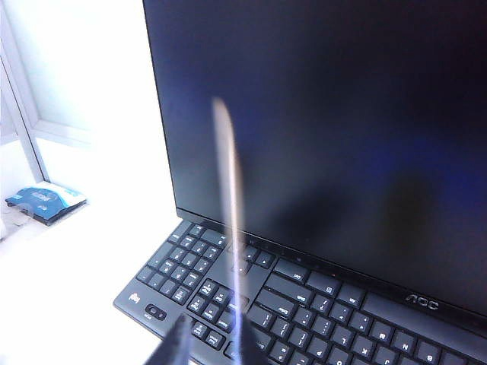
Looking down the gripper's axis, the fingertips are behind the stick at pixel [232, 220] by 9.5 in.
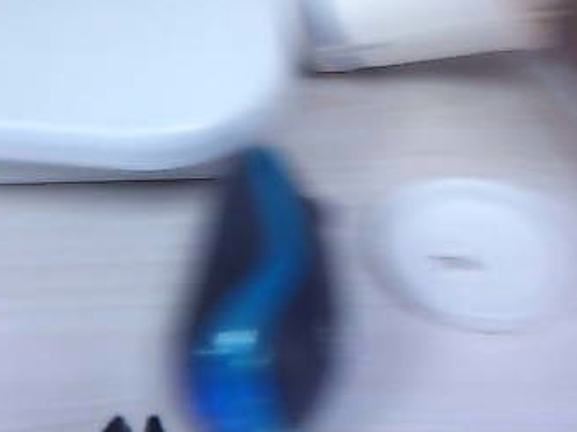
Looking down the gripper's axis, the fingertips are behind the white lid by 6.1 in.
